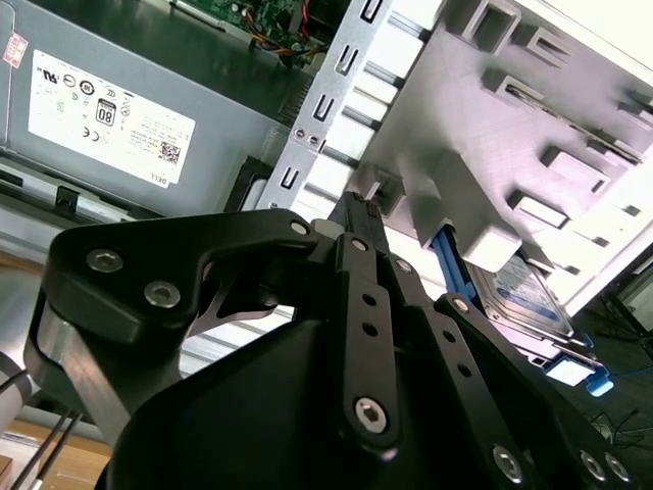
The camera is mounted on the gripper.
Prompt: which one closer to camera, point (371, 422) or the white sticker seen at (110, 116)?
Response: Point (371, 422)

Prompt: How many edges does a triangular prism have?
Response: Nine

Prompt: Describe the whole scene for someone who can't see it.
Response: A black mechanical gripper with silver screws fills the lower part of the view. Behind it are the metal parts of a computer, including a grey box with a printed label, a slotted metal strip and a drive with blue plastic parts. Part of a green circuit board and some coloured wires show near the top.

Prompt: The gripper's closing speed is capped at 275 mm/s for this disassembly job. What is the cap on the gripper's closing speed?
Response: The gripper's closing speed is capped at 275 mm/s.

Prompt: How far into the scene is point (183, 50), counting from the camera (metres)?
Response: 0.305 m

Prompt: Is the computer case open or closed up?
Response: Open

Prompt: Using depth, how far is point (183, 50) from point (371, 422) (metres)?
Response: 0.320 m

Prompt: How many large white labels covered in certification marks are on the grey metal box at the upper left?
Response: One

Prompt: Distance from the white sticker seen at (110, 116) to point (495, 429) (metres)?
Response: 0.209 m

